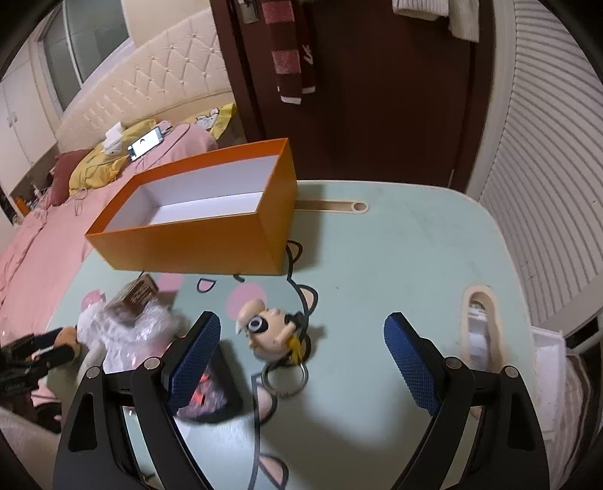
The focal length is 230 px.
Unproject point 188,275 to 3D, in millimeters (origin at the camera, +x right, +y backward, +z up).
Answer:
(-104, -198, -20)

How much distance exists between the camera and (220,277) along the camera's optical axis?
19.0 cm

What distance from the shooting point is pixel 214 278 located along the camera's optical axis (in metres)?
0.190

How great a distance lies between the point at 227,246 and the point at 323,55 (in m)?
0.640

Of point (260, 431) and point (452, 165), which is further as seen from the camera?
point (452, 165)

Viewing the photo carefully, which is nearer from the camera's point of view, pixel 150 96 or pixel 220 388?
pixel 220 388

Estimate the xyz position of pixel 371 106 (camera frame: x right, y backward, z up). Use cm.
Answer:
(21.3, -57.1, 43.7)

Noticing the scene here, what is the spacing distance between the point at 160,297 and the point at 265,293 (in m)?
0.104

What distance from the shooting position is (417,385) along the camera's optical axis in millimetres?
69

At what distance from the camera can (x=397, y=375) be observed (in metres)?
0.118

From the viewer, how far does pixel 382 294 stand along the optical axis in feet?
0.504

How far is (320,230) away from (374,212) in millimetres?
52

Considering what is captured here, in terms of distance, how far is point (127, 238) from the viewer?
6.72 inches

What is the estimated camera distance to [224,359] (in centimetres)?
14.1

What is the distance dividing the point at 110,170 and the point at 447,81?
114.1 centimetres

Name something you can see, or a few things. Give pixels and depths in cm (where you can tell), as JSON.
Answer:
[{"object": "dark red pouch", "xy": [211, 392], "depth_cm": 11.1}, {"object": "metal ring", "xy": [285, 377]}, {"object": "small big-headed doll keychain", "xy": [268, 332], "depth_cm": 12.6}]

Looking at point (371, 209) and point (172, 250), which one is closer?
point (172, 250)

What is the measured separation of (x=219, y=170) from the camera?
24.7 cm
